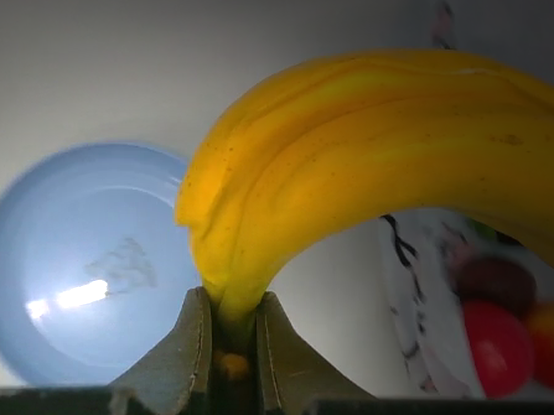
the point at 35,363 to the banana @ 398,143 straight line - 31.9 cm
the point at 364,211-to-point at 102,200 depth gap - 25.6 cm
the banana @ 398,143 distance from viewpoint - 11.5 cm
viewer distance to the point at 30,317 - 33.8 cm
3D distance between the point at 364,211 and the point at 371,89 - 3.2 cm
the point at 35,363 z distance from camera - 32.8 cm
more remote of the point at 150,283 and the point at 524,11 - the point at 524,11
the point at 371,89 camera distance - 12.8 cm
